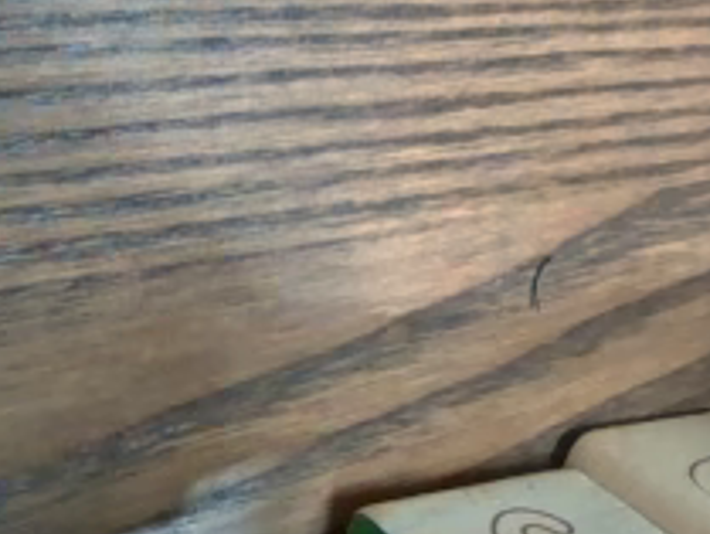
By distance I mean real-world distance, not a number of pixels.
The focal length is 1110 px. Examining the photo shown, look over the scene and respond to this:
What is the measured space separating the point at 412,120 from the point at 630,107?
0.028 meters

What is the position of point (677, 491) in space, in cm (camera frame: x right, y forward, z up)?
(3.5, 12.3, -2.4)

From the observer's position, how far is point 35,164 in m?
0.087

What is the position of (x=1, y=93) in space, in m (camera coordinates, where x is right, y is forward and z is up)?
(-0.027, 0.084, 0.013)

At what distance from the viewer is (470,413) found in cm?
12.2

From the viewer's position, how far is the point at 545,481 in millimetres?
126

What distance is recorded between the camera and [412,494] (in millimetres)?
122

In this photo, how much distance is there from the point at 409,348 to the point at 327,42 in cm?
3.4

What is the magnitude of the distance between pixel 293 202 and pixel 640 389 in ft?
0.188

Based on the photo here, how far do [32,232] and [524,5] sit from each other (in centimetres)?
5.1

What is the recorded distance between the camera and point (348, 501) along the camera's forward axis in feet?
0.384

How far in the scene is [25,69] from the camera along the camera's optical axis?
3.30 inches

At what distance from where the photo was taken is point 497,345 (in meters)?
0.120

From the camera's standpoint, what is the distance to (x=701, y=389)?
5.60 inches

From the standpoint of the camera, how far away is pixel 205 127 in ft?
0.307

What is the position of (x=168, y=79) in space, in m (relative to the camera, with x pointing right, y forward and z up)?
(-0.015, 0.090, 0.015)

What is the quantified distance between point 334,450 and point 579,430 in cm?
3.4

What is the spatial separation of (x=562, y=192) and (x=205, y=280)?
0.041m
